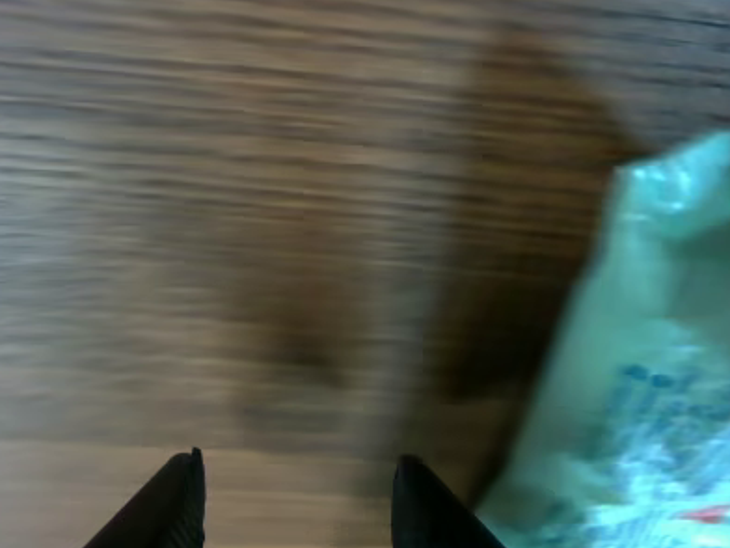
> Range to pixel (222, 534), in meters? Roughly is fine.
0.13 meters or so.
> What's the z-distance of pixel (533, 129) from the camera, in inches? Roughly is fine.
3 inches or so.
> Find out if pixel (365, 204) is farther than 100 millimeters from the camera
Nope
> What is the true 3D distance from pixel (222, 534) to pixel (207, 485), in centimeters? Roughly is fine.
Approximately 2 centimeters.
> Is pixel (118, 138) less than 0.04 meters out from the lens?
Nope
